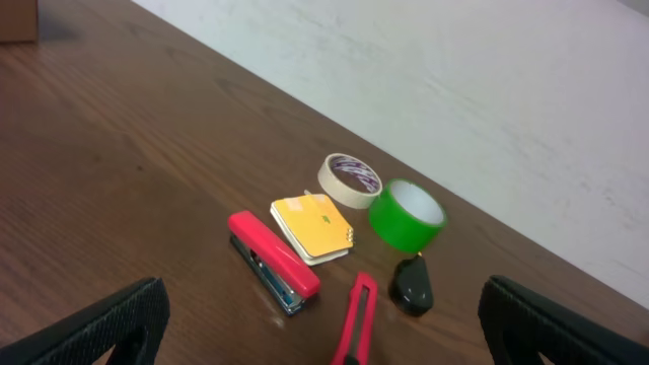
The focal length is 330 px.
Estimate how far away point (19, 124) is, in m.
0.306
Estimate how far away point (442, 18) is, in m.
0.501
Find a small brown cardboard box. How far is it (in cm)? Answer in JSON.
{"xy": [25, 33], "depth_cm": 40.4}
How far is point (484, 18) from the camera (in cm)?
48.3
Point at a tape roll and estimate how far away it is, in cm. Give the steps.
Position in the image: (407, 213)
Opposite edges: (382, 193), (430, 240)
Size in the image = √((430 − 382)² + (240 − 193)²) = 67 px
True size ≈ 8.0 cm
Distance from the camera = focal length × true size ÷ size in the image = 330 × 8.0 ÷ 67 = 39.4 cm
